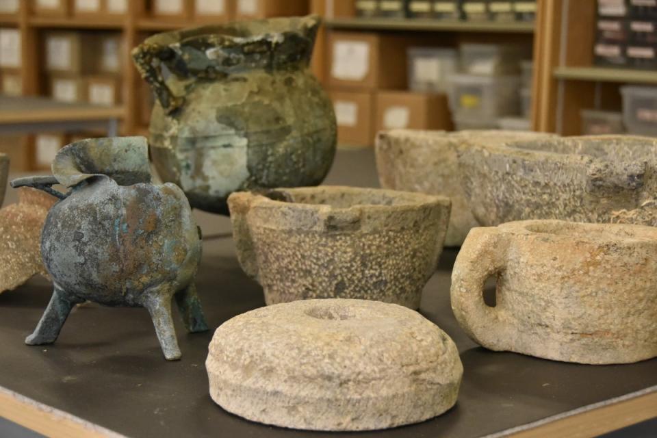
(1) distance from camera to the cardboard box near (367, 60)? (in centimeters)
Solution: The depth is 444.6 centimeters.
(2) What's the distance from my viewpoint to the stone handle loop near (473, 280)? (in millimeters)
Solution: Somewhere near 1694 millimeters.
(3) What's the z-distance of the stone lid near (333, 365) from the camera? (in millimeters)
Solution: It's about 1493 millimeters away.
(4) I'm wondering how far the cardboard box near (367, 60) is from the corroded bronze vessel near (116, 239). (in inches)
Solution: That's roughly 111.4 inches.
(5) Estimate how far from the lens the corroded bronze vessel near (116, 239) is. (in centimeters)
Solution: About 167.3 centimeters from the camera.
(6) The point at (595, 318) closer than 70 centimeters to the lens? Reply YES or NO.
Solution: NO
